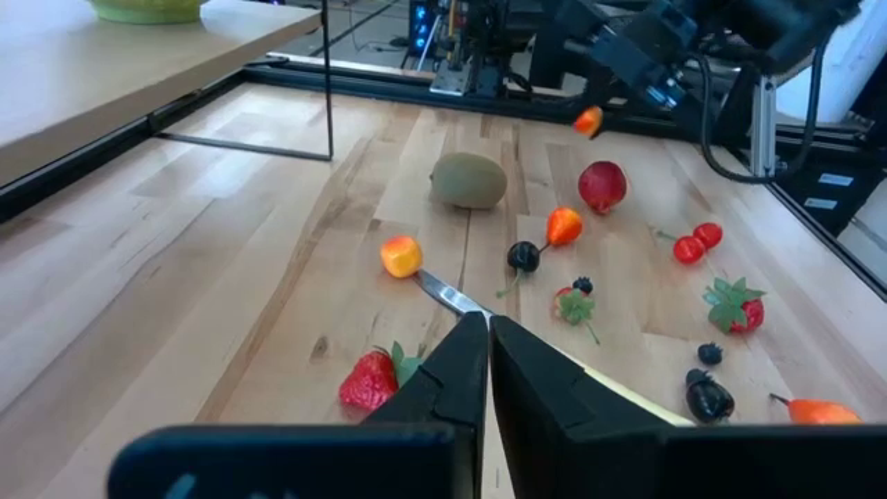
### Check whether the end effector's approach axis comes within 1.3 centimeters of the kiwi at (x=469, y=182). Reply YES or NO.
NO

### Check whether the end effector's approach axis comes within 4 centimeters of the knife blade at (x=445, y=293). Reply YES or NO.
NO

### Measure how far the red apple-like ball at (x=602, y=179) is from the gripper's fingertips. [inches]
Around 14.7 inches

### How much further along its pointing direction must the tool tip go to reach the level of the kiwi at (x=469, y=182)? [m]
Around 0.315 meters

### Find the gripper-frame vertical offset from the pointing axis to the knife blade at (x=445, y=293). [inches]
Down 3.3 inches

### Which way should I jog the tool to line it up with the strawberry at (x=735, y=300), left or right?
Right

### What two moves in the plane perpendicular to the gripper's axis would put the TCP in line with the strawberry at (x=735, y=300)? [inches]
Right 7.8 inches and down 3.4 inches

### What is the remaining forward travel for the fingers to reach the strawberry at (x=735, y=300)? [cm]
Around 19.6 centimeters

